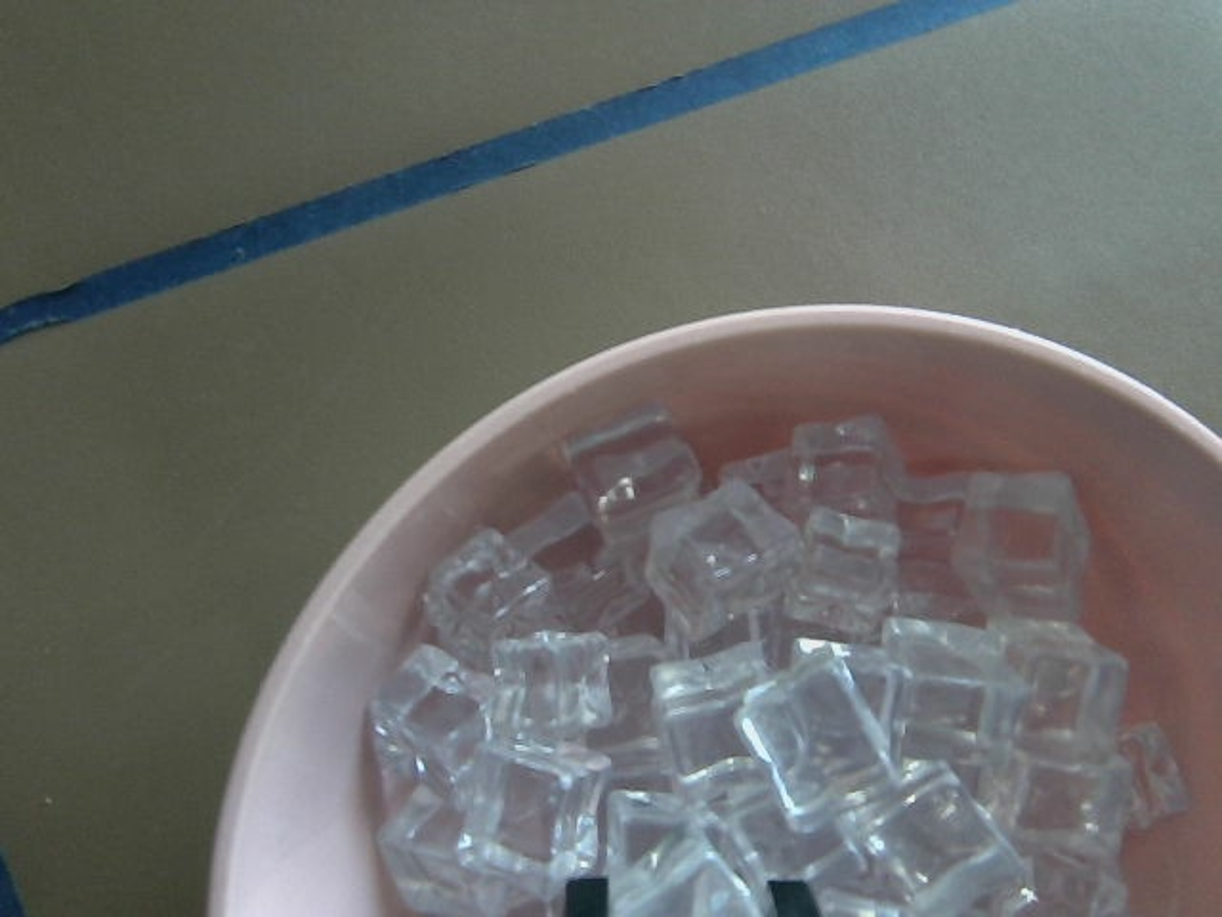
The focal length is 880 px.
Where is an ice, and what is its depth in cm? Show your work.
Pixel: (1159, 793)
Endpoints: (1146, 722), (1160, 819)
Size in the image = √((1160 - 1146)² + (819 - 722)²) = 98 px
Actual size ≈ 2.0 cm
Depth = focal length × actual size / size in the image = 880 × 2.0 / 98 = 18.0 cm
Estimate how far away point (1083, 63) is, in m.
0.24
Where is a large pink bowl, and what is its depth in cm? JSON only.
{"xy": [974, 392], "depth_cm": 16.2}
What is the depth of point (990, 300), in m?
0.24
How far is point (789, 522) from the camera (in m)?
0.18
